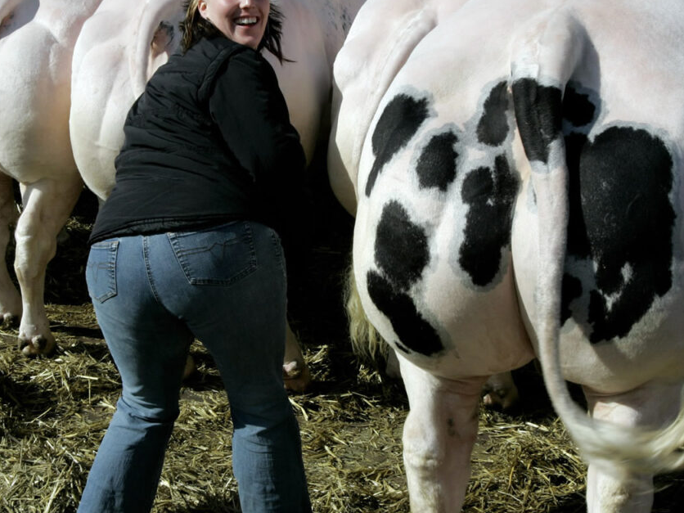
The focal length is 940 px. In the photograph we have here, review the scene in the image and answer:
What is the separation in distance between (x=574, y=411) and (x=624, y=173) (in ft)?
1.83

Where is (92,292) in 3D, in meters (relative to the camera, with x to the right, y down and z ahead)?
(-0.68, 0.10, 2.58)

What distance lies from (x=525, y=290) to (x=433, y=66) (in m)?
0.65

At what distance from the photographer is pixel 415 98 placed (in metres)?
2.42

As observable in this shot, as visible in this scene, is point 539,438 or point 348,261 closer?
point 539,438

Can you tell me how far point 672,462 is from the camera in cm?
220

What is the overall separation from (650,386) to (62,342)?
3479mm

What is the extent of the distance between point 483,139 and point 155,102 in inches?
36.8

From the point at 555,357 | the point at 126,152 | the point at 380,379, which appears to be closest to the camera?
the point at 555,357

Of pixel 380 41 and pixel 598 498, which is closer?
pixel 598 498

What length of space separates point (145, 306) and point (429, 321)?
0.74 meters

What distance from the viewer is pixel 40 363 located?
4727 mm

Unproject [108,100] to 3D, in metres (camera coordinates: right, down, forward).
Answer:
(-0.96, -0.64, 3.88)

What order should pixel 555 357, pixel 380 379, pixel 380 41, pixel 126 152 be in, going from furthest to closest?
pixel 380 379, pixel 380 41, pixel 126 152, pixel 555 357

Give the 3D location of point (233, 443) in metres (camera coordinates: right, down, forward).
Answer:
(-0.32, 0.55, 2.74)

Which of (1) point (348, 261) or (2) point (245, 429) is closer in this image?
(2) point (245, 429)

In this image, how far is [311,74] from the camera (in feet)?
13.9

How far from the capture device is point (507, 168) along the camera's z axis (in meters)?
2.24

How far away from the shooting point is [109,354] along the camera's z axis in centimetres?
488

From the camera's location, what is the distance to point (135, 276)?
2447mm

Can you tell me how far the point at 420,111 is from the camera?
7.84 ft

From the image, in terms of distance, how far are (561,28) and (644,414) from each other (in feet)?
3.24

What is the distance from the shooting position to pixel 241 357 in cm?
257
